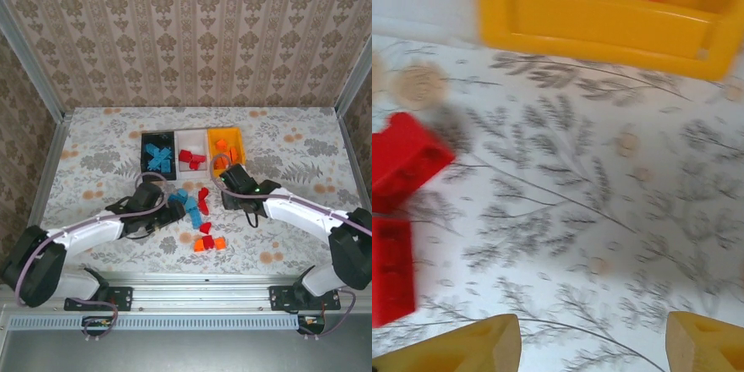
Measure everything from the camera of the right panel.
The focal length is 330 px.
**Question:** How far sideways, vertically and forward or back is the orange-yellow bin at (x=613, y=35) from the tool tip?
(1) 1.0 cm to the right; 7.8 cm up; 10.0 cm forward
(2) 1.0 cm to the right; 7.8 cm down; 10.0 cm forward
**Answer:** 1

